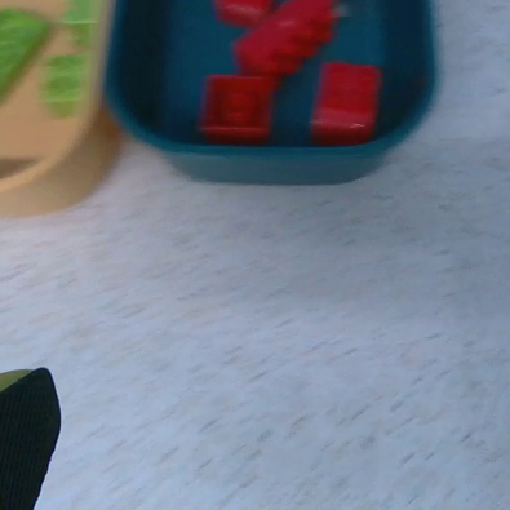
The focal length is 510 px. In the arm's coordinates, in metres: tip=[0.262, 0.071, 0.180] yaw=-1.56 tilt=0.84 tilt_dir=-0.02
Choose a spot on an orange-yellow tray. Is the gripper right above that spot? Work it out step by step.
Orange-yellow tray: pixel (23, 183)
Going straight down, the gripper lands at: (291, 403)
Offset right in the image ≈ -0.123 m
Offset up in the image ≈ 0.092 m
Image right, in the arm's axes = (cos(yaw), sin(yaw)) = (cos(-1.56), sin(-1.56)) = (0.011, -1.000)
Image up, in the arm's axes = (-sin(yaw), cos(yaw)) = (1.000, 0.011)
Move = offset right × image right + offset up × image up = -0.123 × (0.011, -1.000) + 0.092 × (1.000, 0.011) = (0.091, 0.124) m
New position = tip + move = (0.262, 0.071) + (0.091, 0.124) = (0.353, 0.195) m
Distance to move = √(0.091² + 0.124²) = 0.154 m
Lined up (within 0.02 m)? 0.154 ≥ 0.02, so no
